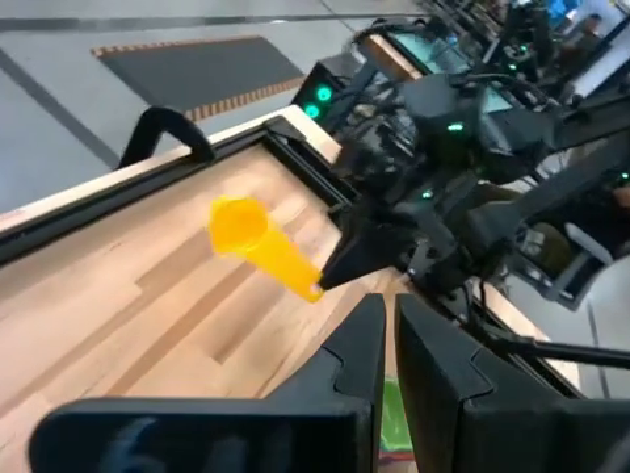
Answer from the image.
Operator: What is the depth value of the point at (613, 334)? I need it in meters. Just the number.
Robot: 3.23
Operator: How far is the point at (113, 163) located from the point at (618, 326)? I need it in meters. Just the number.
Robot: 3.91
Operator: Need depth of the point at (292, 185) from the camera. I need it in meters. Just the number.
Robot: 0.66
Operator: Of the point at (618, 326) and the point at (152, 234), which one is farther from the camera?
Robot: point at (618, 326)
